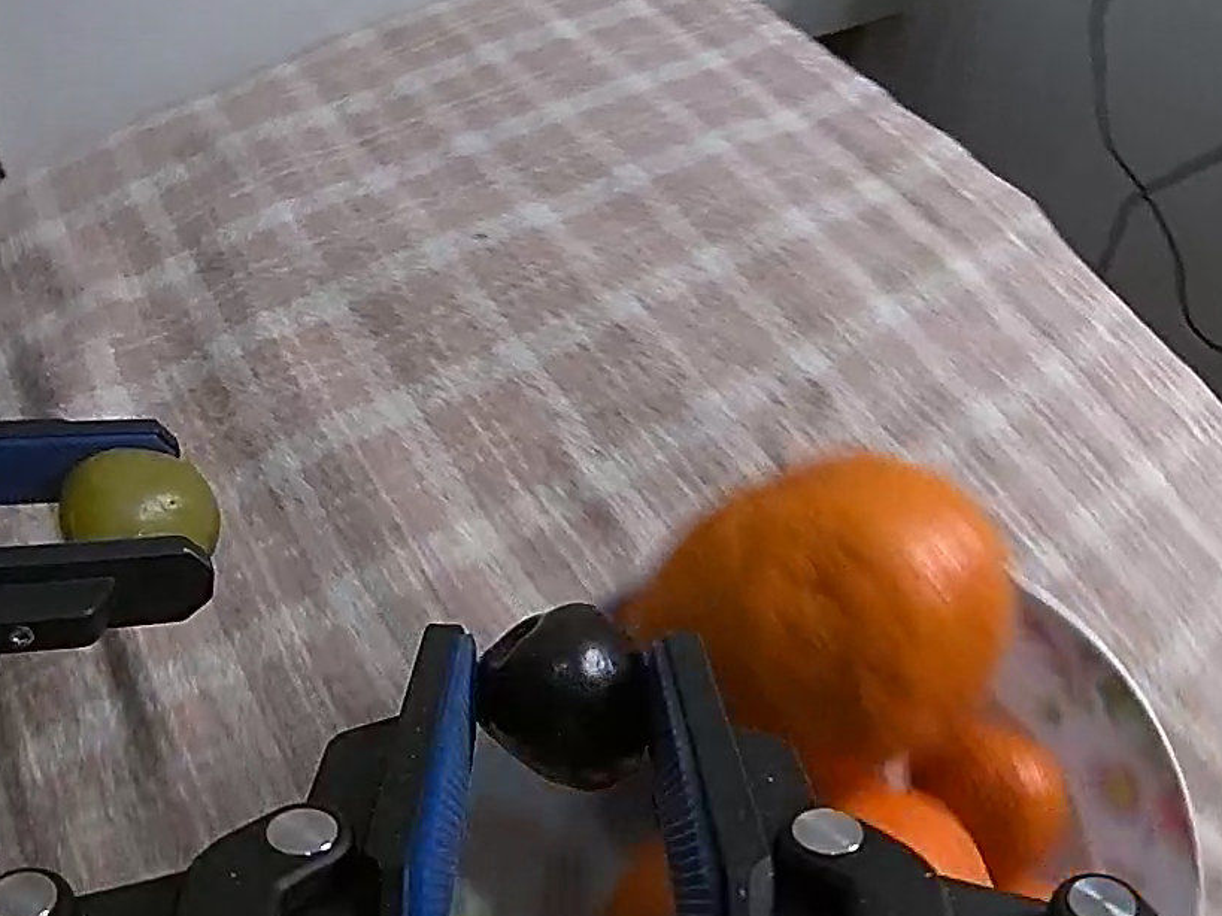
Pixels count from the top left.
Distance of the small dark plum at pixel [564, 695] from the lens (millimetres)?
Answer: 113 millimetres
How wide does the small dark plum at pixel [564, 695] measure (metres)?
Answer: 0.022 metres
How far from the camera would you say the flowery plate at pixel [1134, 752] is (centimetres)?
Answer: 17.8 centimetres
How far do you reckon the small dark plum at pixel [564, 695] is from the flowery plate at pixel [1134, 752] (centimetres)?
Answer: 16.0 centimetres
